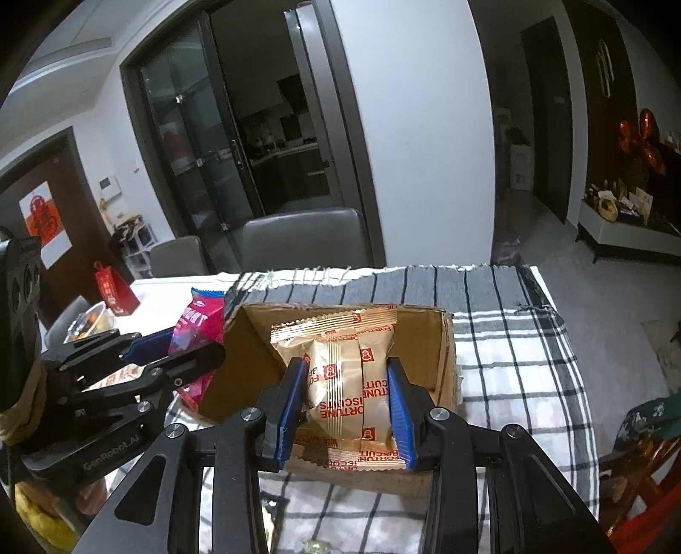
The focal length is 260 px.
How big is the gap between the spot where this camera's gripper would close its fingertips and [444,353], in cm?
13.9

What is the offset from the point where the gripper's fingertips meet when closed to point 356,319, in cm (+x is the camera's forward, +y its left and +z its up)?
(0.0, -0.5, 2.4)

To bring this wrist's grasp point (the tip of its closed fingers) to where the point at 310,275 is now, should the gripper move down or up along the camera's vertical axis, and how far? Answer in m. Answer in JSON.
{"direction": "up", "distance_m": 0.078}

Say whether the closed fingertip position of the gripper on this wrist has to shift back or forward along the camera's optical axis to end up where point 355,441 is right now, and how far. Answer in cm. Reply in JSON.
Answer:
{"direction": "back", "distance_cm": 3.4}

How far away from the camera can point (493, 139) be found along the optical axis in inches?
34.70

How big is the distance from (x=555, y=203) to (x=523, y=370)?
278.3 centimetres

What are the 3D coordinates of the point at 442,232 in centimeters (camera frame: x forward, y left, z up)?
(126.4, -50.5, 31.3)

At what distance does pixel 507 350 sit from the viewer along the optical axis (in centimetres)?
33.2

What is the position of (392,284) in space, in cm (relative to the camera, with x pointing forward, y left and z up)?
(51.2, -9.5, 1.7)

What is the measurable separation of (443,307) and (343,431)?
38.4cm

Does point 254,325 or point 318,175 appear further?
point 318,175

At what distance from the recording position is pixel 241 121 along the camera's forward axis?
2.923 metres

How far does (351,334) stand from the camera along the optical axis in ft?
0.397

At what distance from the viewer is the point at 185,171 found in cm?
146.9

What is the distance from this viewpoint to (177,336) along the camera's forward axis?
0.139 meters

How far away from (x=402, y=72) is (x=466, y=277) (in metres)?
0.955

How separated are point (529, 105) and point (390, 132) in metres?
2.557

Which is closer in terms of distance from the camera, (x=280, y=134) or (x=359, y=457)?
(x=359, y=457)

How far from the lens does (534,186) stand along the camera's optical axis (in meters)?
2.384

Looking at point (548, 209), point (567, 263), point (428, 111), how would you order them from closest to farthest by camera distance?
point (428, 111) → point (567, 263) → point (548, 209)

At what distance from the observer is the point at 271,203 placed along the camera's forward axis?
317.1cm

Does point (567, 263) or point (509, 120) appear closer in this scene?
point (567, 263)

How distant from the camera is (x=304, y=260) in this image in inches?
25.79

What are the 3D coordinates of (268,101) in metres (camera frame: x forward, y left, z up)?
(2.728, 1.024, 2.586)

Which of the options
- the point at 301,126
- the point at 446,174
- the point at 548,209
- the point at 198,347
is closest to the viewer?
the point at 198,347

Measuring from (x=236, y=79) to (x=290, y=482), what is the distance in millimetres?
4155

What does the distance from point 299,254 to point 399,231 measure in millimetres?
814
